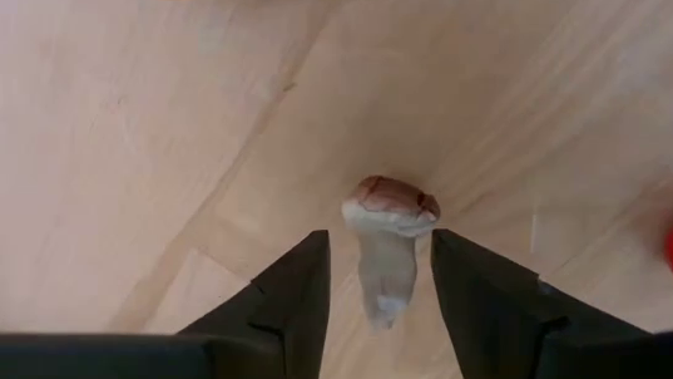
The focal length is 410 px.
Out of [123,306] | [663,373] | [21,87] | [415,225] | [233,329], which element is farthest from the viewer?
[123,306]

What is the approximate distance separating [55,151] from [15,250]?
49mm

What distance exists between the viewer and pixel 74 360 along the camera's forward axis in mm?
36

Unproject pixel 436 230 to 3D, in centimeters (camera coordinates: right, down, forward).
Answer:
(2.7, 1.1, 11.0)

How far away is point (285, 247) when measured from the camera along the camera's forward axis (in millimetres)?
129

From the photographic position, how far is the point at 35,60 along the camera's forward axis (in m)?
0.122

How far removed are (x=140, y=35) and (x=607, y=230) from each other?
0.139m

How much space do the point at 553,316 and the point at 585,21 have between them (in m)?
0.070

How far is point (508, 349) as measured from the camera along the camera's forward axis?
0.066 metres

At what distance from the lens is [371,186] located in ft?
0.362

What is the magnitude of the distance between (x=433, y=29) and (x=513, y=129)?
0.033 metres

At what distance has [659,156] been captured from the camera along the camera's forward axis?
99mm

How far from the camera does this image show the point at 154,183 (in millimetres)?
130

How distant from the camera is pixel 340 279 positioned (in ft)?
0.424

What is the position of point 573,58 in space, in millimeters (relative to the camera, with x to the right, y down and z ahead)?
(57, -31, 95)

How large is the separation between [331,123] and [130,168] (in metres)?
0.067

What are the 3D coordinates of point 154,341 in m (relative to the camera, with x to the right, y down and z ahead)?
(-0.016, 0.014, 0.036)

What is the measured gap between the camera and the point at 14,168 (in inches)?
5.44

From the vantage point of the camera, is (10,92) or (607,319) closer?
(607,319)

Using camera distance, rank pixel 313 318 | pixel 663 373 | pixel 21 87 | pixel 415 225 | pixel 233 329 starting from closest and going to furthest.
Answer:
pixel 663 373 → pixel 233 329 → pixel 313 318 → pixel 415 225 → pixel 21 87

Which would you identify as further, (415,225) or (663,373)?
(415,225)

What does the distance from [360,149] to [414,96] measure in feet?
0.068

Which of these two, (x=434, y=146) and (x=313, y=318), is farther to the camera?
(x=434, y=146)
